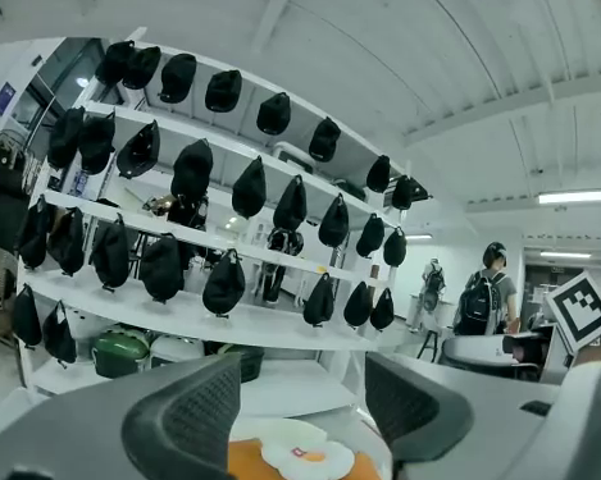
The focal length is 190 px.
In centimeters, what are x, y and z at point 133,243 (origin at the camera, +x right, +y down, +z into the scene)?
(-156.4, 0.4, 151.2)

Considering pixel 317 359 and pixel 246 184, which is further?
pixel 317 359

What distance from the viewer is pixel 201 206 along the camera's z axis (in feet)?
2.595

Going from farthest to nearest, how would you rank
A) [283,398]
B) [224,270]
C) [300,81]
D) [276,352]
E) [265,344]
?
[300,81] > [276,352] > [283,398] > [265,344] > [224,270]

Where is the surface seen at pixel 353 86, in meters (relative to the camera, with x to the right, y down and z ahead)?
(0.523, -1.592, 1.703)

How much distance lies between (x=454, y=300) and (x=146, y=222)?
16.228 ft

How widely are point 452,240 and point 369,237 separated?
4162 millimetres

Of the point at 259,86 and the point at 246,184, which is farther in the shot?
the point at 259,86

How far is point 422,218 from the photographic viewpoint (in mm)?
3816

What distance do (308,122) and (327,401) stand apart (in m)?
1.737

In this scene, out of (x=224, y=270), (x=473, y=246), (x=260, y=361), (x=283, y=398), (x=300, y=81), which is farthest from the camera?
(x=473, y=246)

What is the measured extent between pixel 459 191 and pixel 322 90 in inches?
105.36

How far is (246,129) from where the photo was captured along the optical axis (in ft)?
4.316

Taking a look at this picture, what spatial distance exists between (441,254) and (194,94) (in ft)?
16.610

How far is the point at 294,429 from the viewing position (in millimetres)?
674

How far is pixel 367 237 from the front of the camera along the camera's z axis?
1.052 metres

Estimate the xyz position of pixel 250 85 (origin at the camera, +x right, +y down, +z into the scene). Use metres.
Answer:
(-0.264, -0.827, 0.883)

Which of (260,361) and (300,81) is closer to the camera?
(260,361)

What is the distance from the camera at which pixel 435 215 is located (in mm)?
3597

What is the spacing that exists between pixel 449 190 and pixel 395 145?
1412mm

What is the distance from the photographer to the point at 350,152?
1.255 m

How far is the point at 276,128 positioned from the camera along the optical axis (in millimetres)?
861

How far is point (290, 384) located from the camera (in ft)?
3.666
